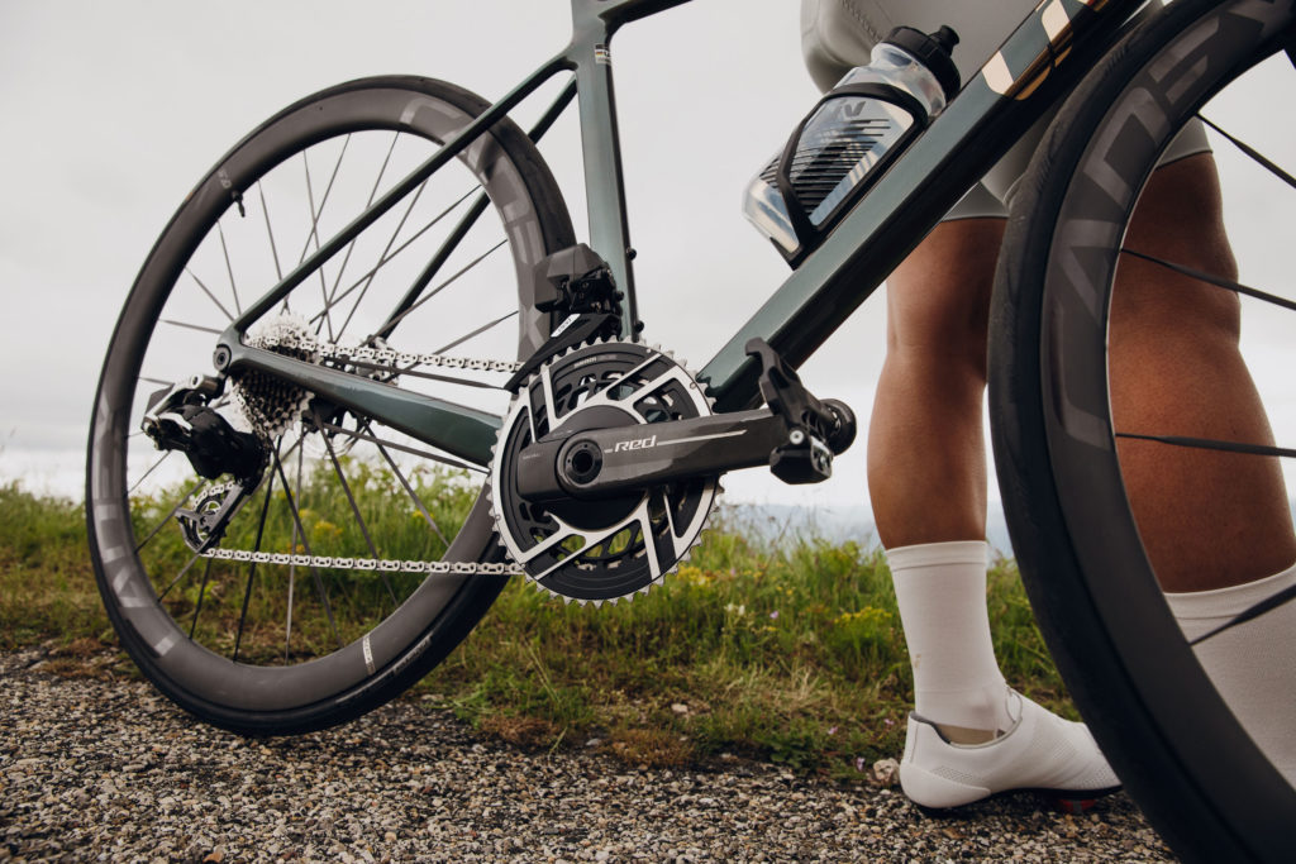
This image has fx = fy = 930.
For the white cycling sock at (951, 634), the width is 8 centimeters.
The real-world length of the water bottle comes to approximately 22 centimeters.
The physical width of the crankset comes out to 19 centimeters.
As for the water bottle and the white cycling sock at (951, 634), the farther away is the white cycling sock.
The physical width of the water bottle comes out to 7 centimeters.
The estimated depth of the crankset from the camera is 73 centimeters.
